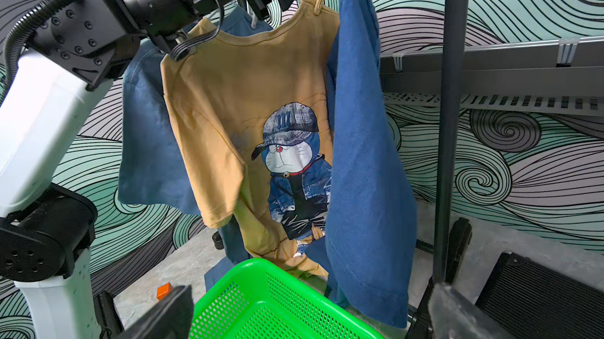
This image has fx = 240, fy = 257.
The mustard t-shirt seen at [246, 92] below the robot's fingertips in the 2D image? No.
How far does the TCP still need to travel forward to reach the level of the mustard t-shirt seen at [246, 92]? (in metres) 0.372 m from the fingertips.
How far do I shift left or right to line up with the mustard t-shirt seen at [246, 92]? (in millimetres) For the mustard t-shirt seen at [246, 92]: 111 mm left.
